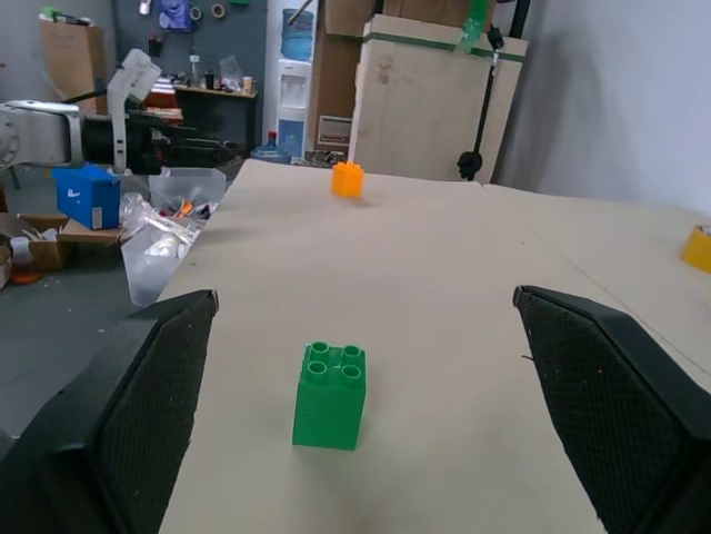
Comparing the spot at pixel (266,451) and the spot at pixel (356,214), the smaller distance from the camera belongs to the spot at pixel (266,451).
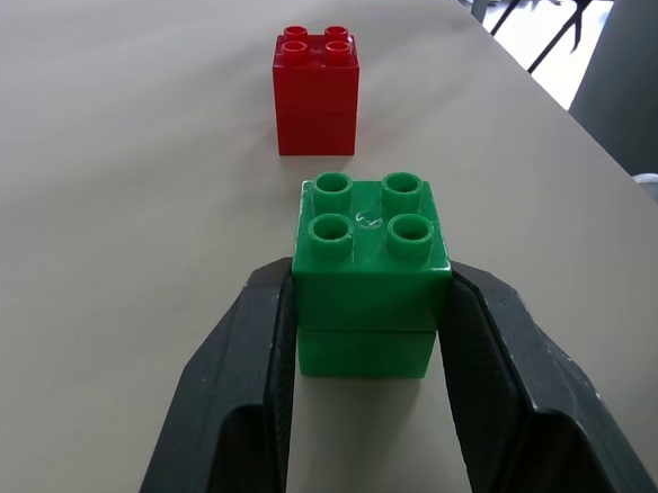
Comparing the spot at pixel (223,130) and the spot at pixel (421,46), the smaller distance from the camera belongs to the spot at pixel (223,130).
